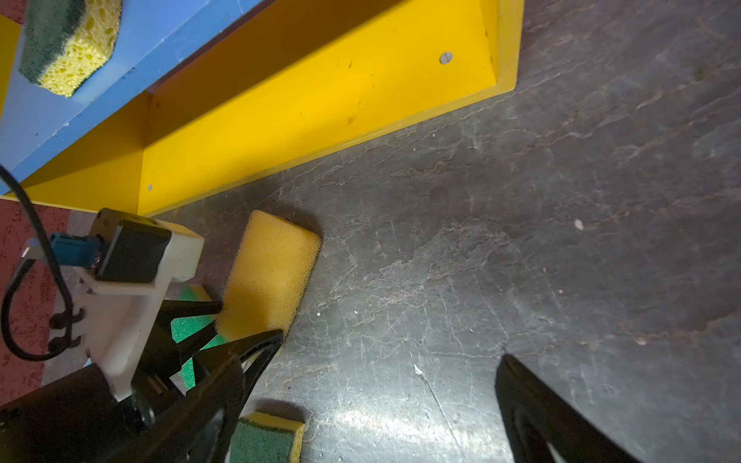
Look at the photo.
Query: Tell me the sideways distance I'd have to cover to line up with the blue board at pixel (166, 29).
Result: Left: 102 millimetres.
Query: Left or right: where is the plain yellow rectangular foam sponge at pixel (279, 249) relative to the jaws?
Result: Left.
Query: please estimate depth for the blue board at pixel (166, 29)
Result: 131 millimetres.
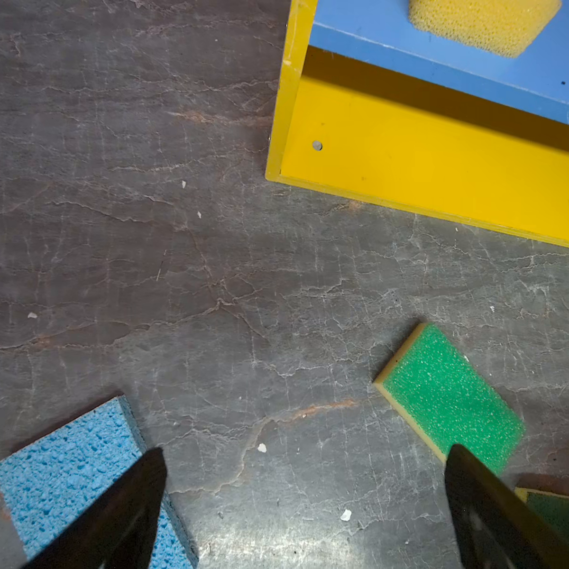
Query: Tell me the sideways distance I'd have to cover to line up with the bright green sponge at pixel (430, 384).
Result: Right: 101 millimetres.
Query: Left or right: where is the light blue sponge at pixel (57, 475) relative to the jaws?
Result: Left.
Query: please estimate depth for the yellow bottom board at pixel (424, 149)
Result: 321 millimetres.
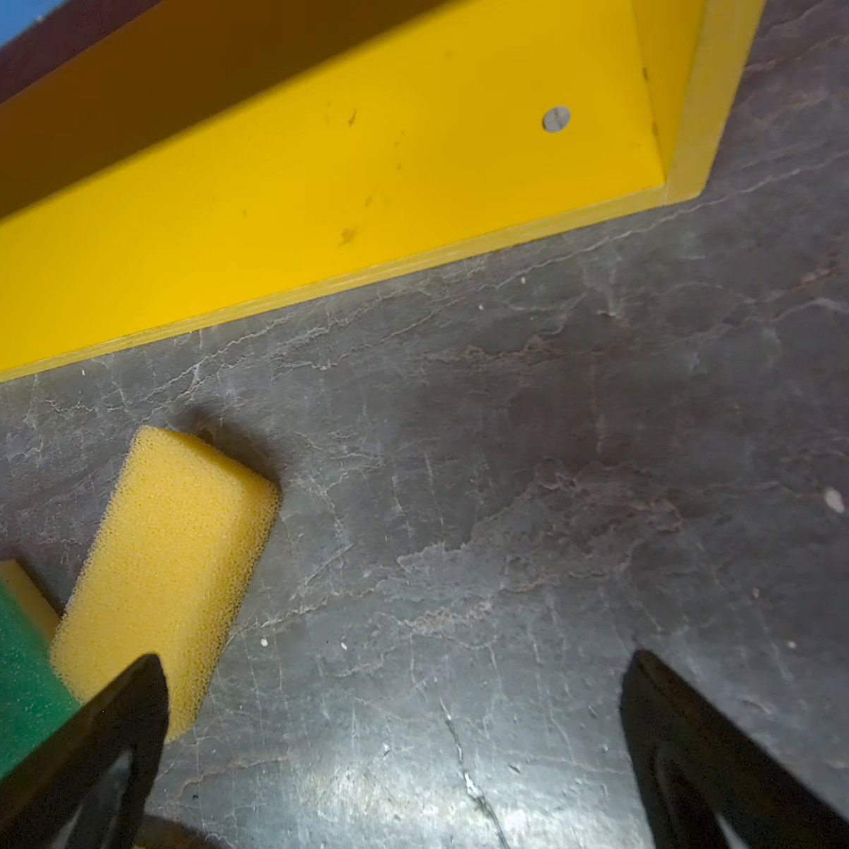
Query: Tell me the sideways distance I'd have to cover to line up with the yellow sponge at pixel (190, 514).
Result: Left: 82 millimetres.
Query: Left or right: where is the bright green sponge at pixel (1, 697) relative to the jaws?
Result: Left.
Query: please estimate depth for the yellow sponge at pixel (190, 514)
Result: 197 millimetres.
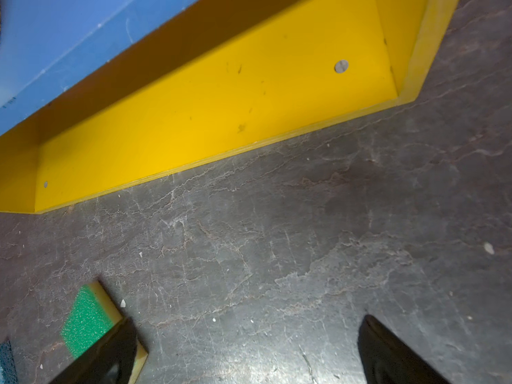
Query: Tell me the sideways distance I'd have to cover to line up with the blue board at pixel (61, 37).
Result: Left: 79 millimetres.
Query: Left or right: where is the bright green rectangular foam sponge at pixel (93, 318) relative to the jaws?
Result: Left.
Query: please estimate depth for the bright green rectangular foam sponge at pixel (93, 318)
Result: 257 millimetres.
